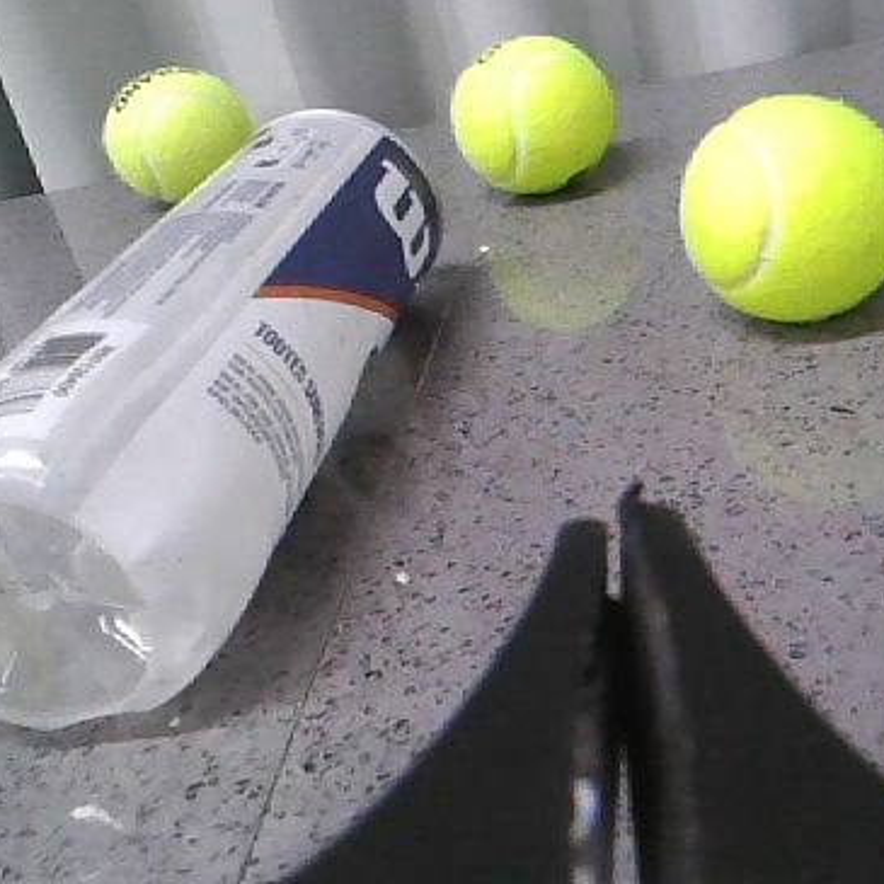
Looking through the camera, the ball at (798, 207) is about 31.5 centimetres away.
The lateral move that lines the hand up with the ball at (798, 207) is 5.0 centimetres right.
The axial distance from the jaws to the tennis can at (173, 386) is 13.2 centimetres.
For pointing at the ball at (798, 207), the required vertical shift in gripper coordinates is down.
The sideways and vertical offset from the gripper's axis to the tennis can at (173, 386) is 9.3 centimetres left and 4.0 centimetres down.
